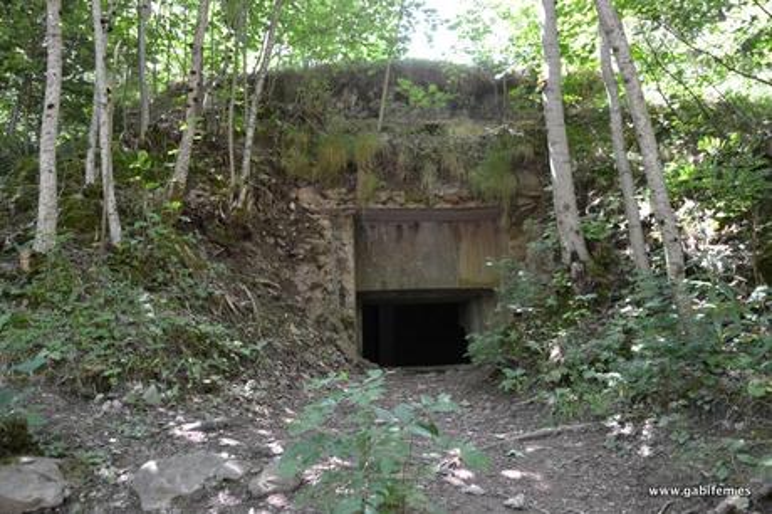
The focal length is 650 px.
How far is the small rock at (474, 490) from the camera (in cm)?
357.4
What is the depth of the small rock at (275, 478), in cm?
351.8
